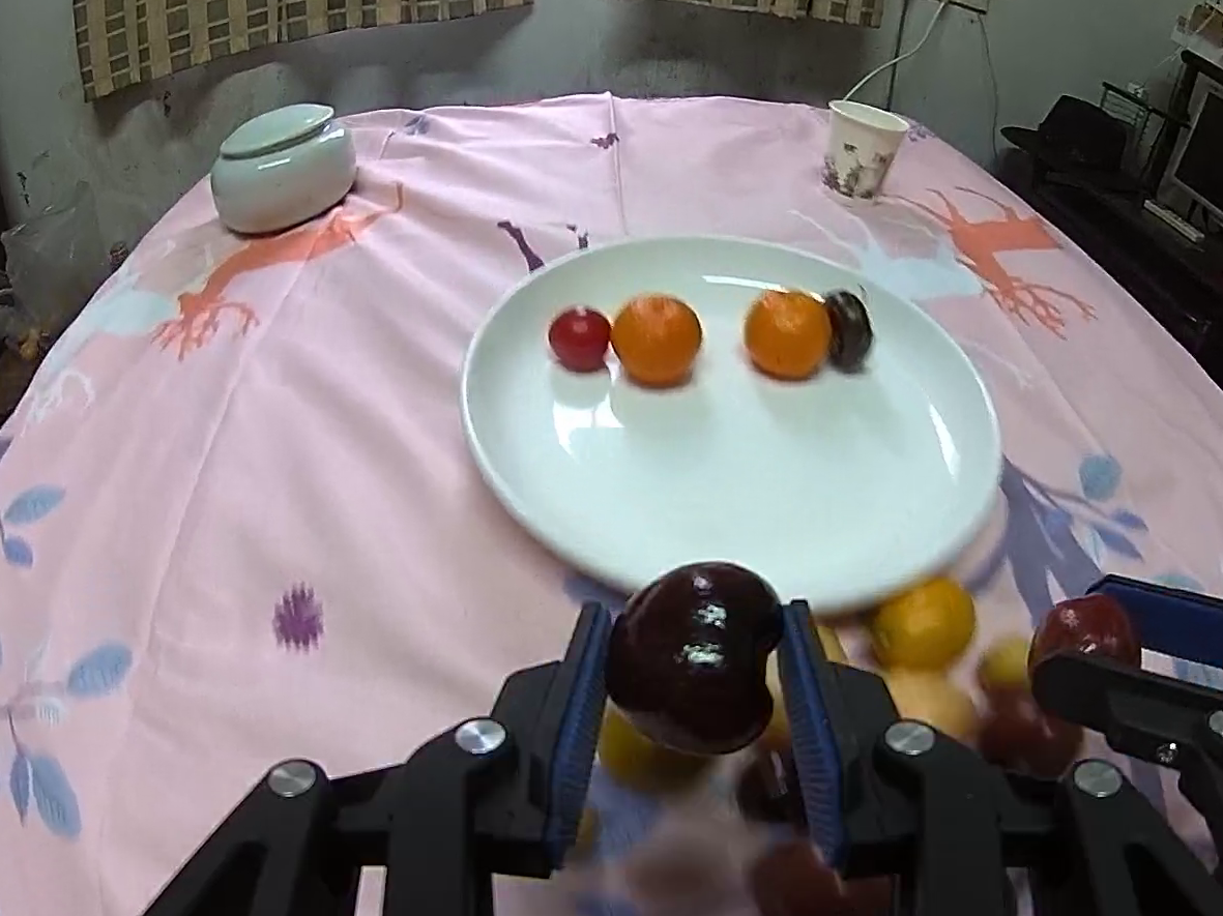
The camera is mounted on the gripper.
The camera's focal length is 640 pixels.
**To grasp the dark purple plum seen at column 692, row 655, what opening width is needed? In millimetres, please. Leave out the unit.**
27

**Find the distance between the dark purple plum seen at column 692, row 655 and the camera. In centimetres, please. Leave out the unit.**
10.1

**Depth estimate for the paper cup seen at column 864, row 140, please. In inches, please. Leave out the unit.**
18.6

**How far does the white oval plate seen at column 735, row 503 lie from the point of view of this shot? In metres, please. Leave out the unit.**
0.274

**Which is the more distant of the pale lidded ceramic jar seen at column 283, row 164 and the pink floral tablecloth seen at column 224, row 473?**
pale lidded ceramic jar

